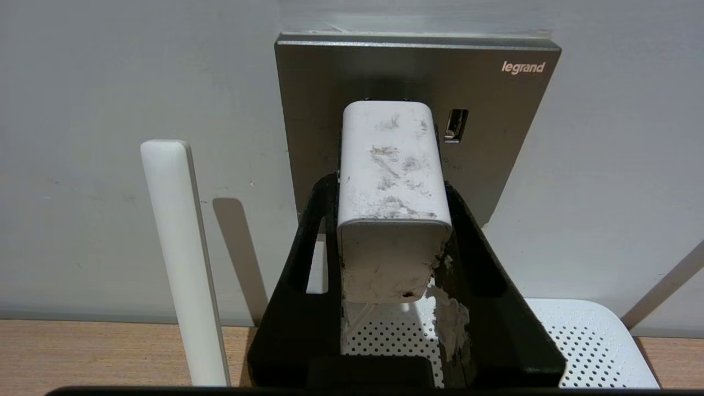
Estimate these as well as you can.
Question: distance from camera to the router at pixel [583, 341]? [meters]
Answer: About 0.197 meters.

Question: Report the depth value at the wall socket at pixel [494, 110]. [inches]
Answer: Roughly 4.8 inches from the viewpoint.

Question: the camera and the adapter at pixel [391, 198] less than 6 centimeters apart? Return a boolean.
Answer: false

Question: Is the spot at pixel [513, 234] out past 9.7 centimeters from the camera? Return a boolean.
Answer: true

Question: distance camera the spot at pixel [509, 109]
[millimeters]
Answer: Estimated at 121 millimeters.

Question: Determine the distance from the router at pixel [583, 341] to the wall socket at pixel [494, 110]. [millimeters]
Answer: That's roughly 155 millimeters.

